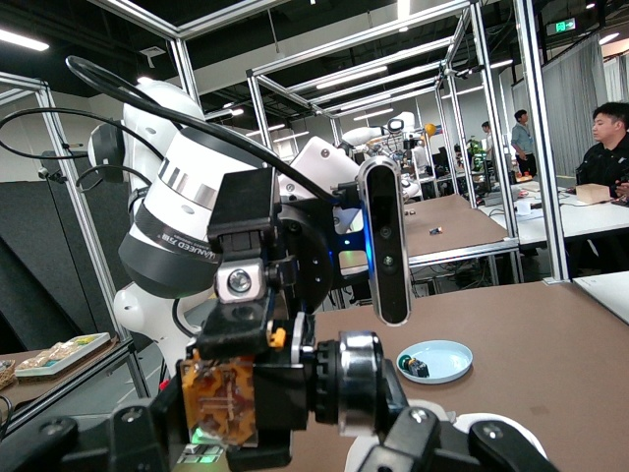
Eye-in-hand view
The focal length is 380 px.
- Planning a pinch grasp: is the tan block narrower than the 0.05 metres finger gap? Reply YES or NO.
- YES.
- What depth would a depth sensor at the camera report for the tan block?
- The distance between the lens and the tan block is 0.126 metres.
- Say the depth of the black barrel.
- From where the picture was taken, the black barrel is about 0.124 metres away.
